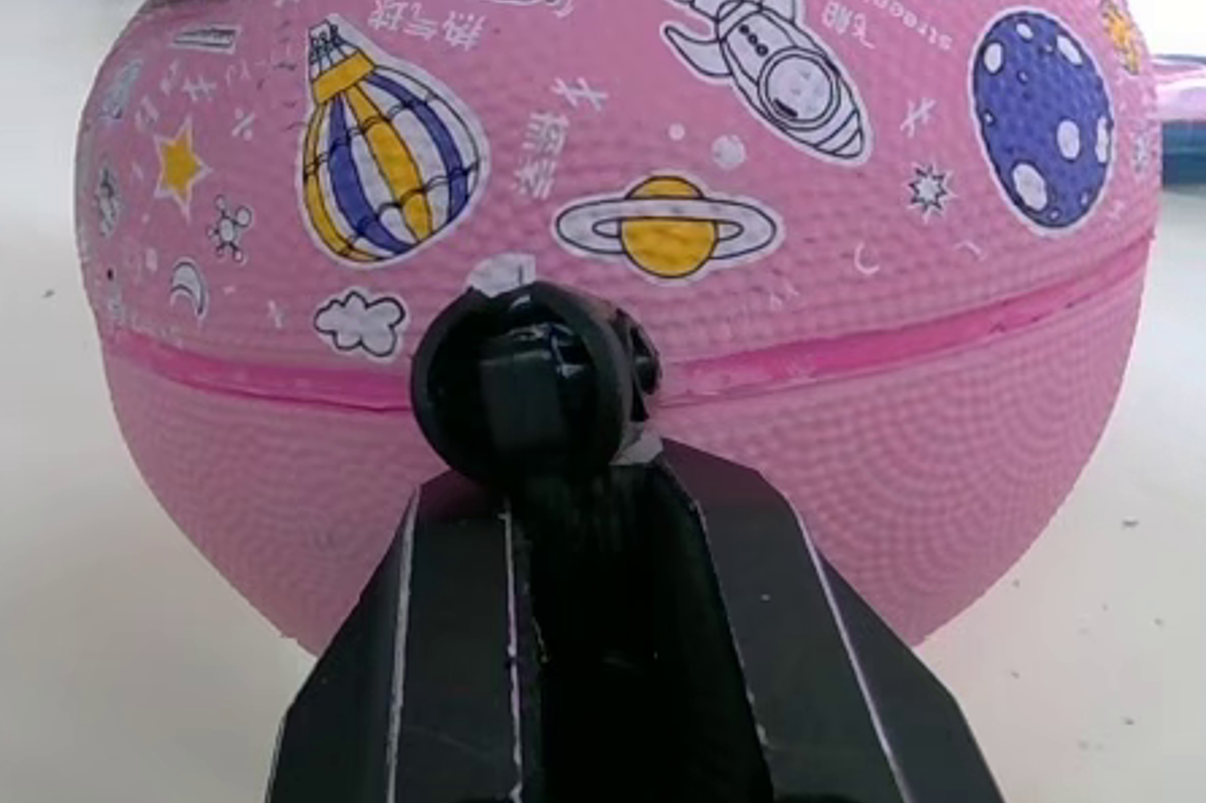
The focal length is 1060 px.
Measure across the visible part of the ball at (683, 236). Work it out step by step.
True size ~ 13.0 cm
Opposite edges: (99, 316), (1158, 172)
Apparent size = sqrt((1158 - 99)**2 + (316 - 172)**2) = 1069 px
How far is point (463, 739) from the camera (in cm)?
6.2
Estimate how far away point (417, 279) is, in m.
0.103
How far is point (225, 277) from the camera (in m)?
0.114
